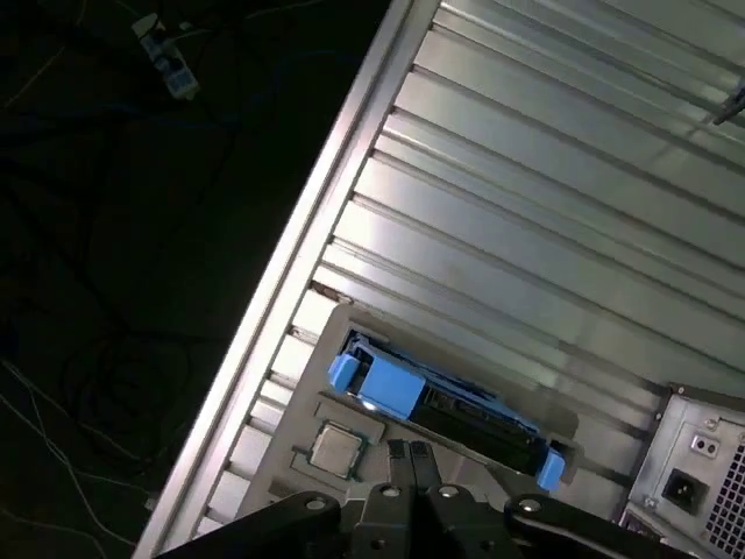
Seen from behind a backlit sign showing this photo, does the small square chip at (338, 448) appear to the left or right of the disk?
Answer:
right
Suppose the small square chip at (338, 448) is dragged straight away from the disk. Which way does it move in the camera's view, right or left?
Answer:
left
